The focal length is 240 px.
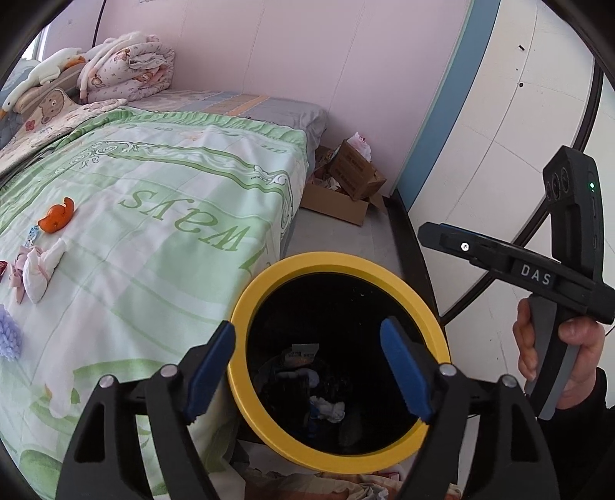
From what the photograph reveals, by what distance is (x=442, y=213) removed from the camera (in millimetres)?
966

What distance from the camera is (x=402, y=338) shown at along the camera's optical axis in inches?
3.62

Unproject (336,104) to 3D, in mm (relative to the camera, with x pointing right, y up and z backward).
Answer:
(182, 1012, -1260)

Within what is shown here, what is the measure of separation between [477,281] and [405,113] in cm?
117.4

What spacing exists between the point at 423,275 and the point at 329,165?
84.7 centimetres

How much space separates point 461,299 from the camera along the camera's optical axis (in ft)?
2.314

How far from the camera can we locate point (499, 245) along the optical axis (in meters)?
0.110

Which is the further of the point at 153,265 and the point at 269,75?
the point at 269,75

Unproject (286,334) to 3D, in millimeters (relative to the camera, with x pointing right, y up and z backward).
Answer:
(-38, -127, -407)

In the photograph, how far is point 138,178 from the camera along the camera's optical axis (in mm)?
327

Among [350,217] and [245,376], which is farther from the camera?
[350,217]

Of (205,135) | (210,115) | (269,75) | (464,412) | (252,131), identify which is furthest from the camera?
(269,75)

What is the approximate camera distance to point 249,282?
26.4 centimetres

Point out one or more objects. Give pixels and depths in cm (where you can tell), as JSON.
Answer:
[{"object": "small printed packet", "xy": [304, 352], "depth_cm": 43.1}, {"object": "open brown cardboard box", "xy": [338, 200], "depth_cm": 135.8}, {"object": "round bin", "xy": [338, 369], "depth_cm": 43.3}, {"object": "bed", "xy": [162, 215], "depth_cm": 28.4}, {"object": "fluffy lilac tuft", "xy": [10, 337]}]

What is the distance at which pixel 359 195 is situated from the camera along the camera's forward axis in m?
1.330

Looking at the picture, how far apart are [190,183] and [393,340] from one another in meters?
0.386

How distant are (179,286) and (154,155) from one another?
1.221 feet

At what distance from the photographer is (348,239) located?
130.0 cm
